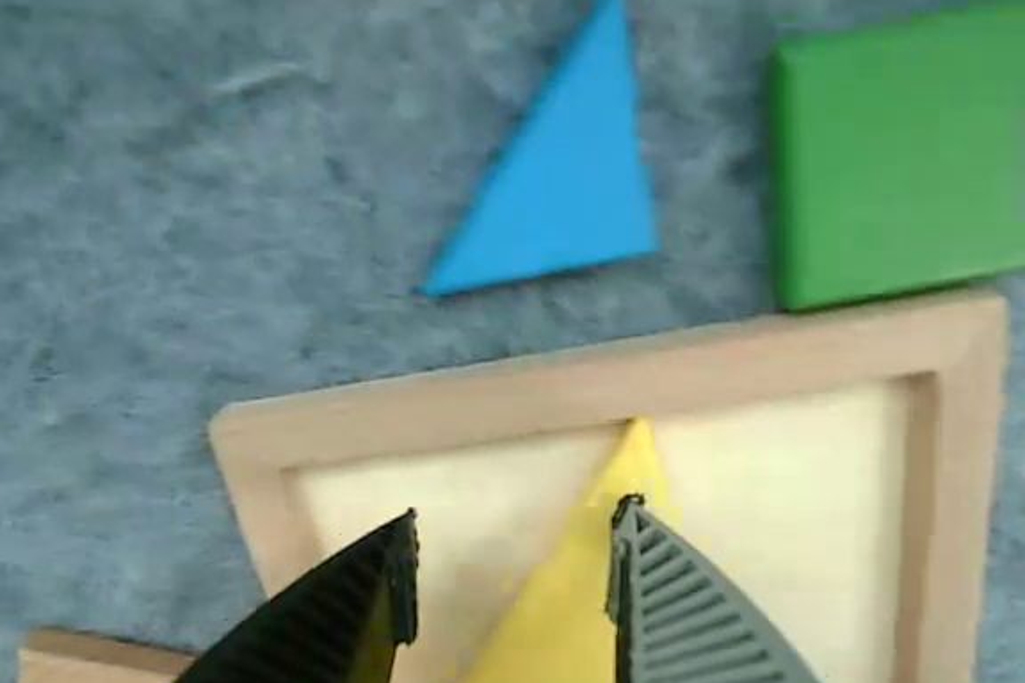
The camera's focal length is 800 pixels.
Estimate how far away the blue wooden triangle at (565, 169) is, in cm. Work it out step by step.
Physical size ≈ 2.3 cm
Edges: (512, 137), (654, 223)
Size in pixels = √((654 − 512)² + (223 − 137)²) = 166 px
Depth = focal length × physical size ÷ size in pixels = 800 × 2.3 ÷ 166 = 11.1 cm
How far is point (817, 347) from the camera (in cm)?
11.9
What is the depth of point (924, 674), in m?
0.143
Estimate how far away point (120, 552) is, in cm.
14.9
